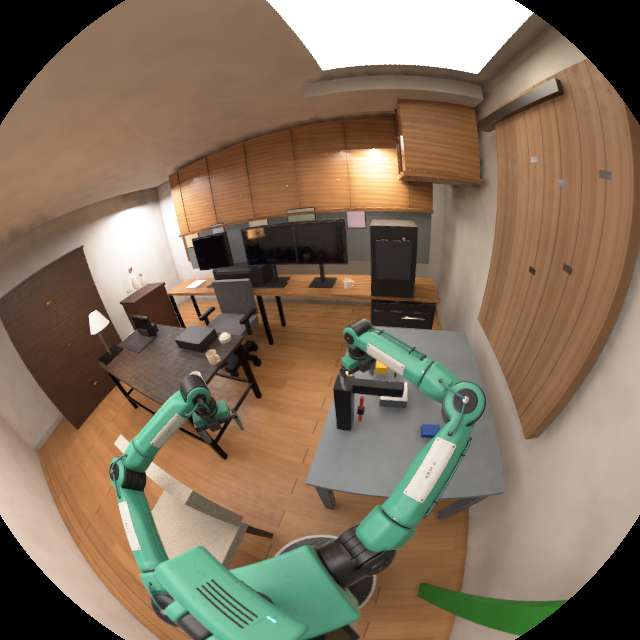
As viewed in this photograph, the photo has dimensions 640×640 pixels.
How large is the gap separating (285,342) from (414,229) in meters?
2.015

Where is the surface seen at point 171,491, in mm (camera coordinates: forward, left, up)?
(465, 479, -553)

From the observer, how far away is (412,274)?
6.014 feet

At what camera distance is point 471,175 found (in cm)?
117.2

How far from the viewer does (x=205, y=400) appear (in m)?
0.496

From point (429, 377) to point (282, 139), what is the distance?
2.798m

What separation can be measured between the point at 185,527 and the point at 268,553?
2.153ft

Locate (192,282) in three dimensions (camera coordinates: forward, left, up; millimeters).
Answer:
(3130, 2004, 589)

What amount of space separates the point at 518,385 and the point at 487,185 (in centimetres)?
140.6

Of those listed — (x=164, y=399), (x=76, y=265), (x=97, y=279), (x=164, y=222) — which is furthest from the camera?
(x=164, y=222)

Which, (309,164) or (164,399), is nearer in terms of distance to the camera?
(164,399)

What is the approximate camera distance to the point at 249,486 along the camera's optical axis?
4.366ft

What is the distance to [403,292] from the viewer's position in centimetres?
194.8

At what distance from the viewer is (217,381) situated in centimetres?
234.4

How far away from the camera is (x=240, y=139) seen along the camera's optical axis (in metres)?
2.124

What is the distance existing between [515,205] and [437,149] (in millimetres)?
810

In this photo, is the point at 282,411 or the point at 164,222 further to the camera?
the point at 164,222

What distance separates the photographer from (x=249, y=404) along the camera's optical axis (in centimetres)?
204.8

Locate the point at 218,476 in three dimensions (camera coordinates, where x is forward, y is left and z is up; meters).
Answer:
(1.387, 0.819, -1.262)

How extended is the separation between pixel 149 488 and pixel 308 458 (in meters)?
1.504

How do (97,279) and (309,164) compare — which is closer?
(309,164)

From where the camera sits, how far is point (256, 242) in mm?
2368

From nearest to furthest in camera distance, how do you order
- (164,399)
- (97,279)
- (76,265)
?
(164,399)
(76,265)
(97,279)
